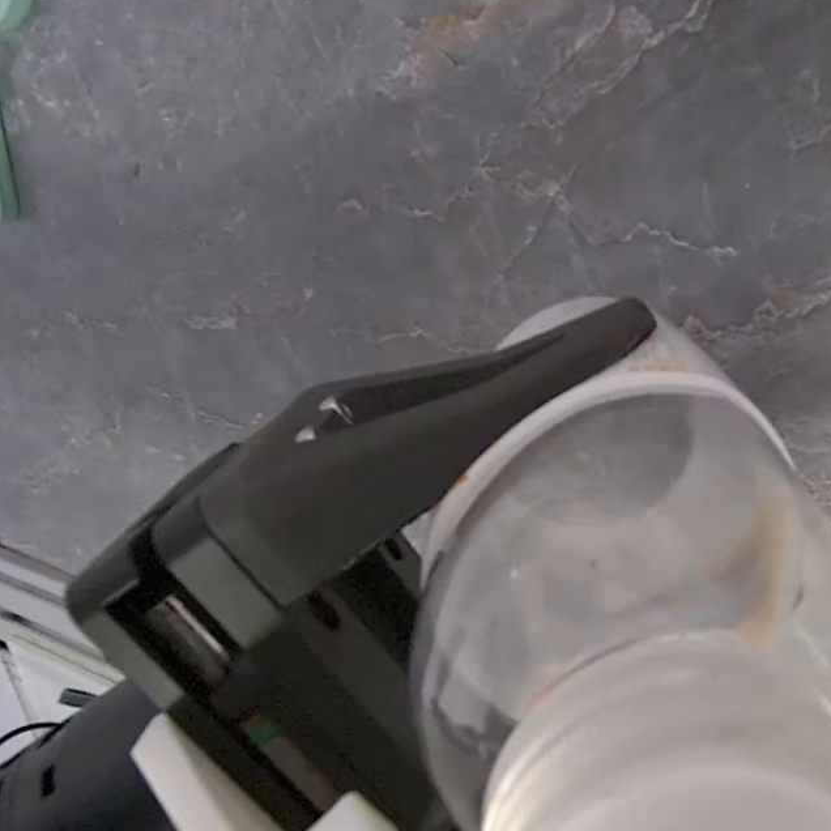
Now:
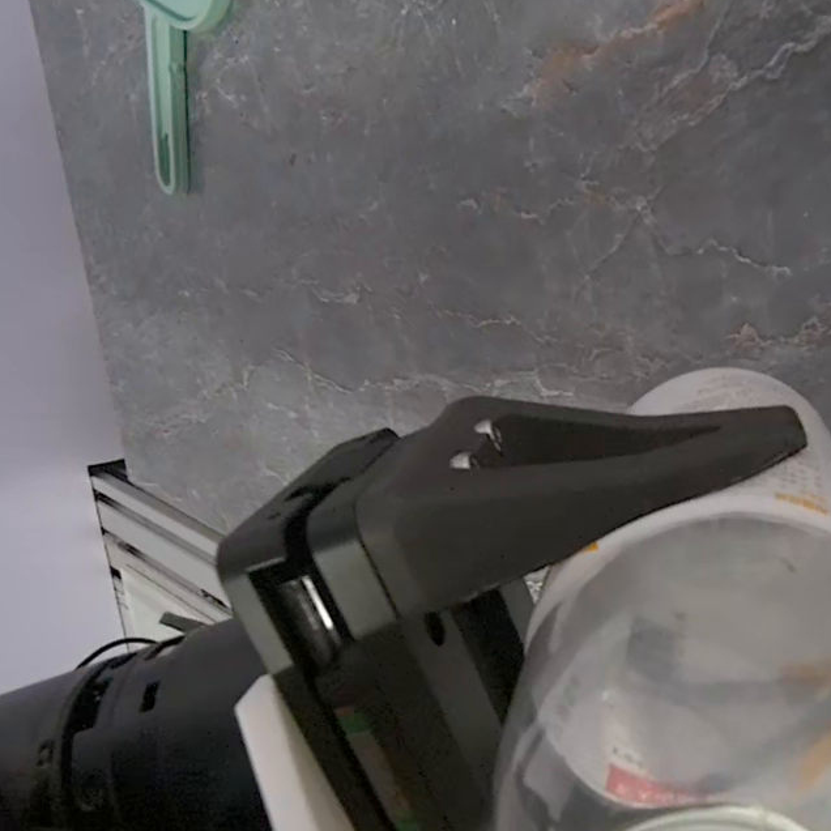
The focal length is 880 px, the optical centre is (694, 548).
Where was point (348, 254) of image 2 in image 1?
[217, 272]
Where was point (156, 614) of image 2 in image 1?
[54, 688]
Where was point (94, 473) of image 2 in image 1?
out of view
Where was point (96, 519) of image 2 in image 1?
out of view
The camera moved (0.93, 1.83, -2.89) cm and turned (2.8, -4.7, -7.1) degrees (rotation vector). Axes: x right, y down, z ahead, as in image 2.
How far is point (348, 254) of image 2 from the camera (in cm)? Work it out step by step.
Match in image 1: (217, 272)
Lens distortion: small, but non-square pixels can throw off triangulation
Depth ≈ 38.8 cm
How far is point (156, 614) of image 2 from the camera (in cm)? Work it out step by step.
Match in image 1: (54, 688)
Lens distortion: small, but non-square pixels can throw off triangulation
Depth ≈ 64.5 cm
